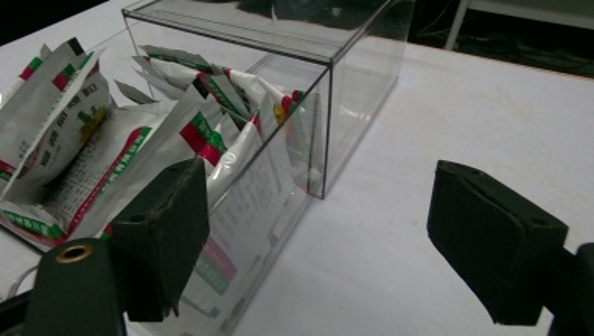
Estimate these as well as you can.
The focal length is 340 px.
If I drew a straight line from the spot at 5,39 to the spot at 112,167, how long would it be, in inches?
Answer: 38.5 inches
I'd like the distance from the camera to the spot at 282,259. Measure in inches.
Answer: 8.5 inches
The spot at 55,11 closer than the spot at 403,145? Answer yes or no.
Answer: no
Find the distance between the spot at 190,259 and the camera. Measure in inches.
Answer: 3.2 inches
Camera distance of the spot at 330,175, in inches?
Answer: 9.6 inches
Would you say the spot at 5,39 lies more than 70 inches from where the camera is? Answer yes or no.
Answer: no
